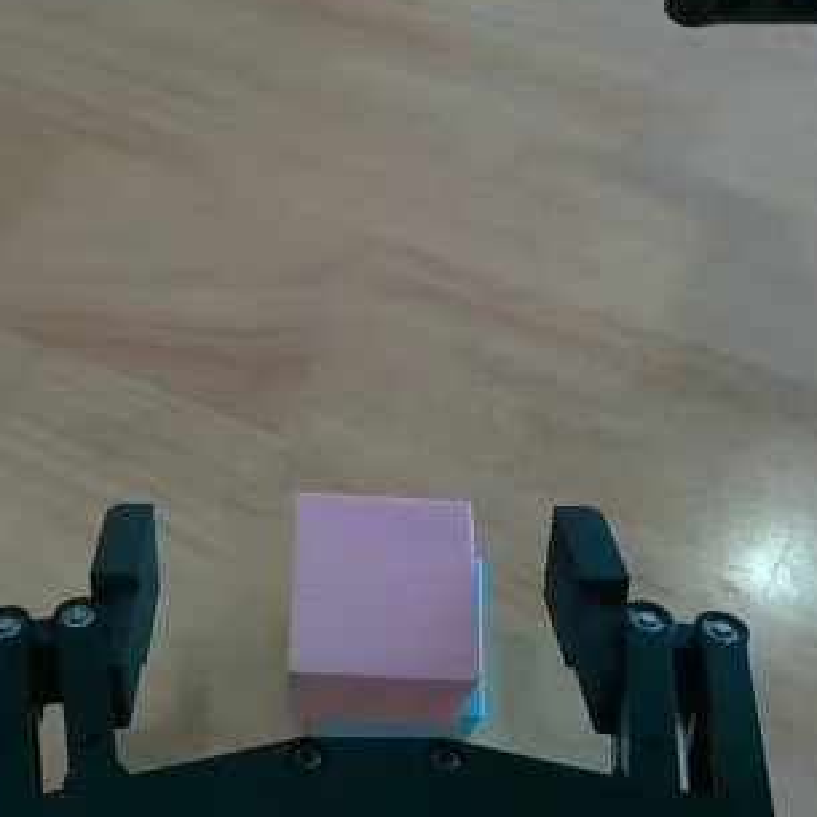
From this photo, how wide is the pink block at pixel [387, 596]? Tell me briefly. Just about 28 mm.
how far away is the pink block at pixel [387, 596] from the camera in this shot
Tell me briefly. 161 mm.
